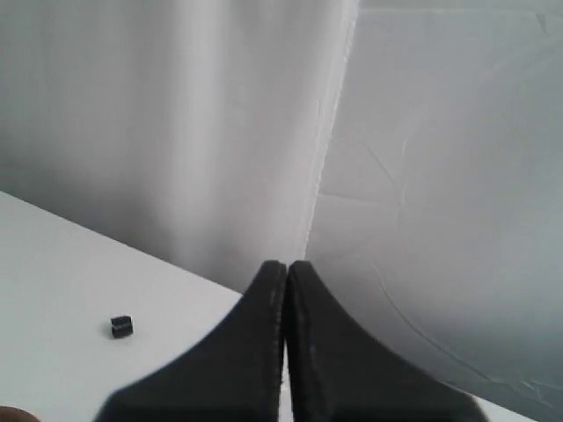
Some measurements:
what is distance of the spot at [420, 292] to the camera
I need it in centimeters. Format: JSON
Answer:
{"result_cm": 60.8}
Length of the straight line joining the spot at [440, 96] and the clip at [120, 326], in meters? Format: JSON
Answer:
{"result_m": 0.467}
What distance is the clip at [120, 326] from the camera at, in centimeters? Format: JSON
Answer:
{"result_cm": 51.4}
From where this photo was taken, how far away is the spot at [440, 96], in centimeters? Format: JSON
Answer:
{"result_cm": 52.2}
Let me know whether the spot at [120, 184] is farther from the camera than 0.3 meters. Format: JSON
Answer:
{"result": true}
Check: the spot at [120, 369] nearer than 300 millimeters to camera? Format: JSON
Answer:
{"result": false}
